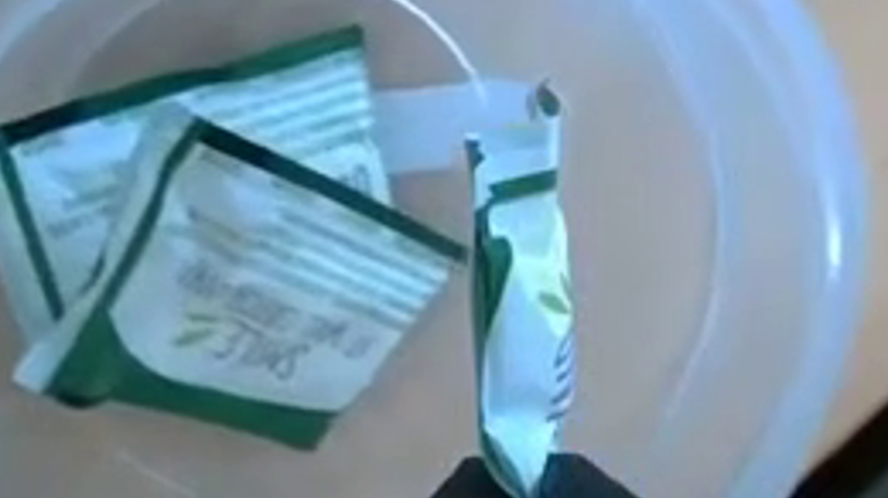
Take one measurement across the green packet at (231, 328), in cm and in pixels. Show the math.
True size ≈ 3.6 cm
Opposite edges: (186, 414), (314, 173)
Apparent size = sqrt((314 - 186)^2 + (414 - 173)^2) = 273 px
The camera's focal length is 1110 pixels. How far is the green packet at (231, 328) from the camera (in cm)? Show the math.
Distance = focal length * true size / apparent size = 1110 * 3.6 / 273 = 14.6 cm
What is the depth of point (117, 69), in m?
0.139
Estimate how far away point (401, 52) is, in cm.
14.8
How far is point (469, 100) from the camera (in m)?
0.154
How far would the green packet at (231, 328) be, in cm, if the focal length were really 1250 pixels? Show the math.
Distance = focal length * true size / apparent size = 1250 * 3.6 / 273 = 16.5 cm
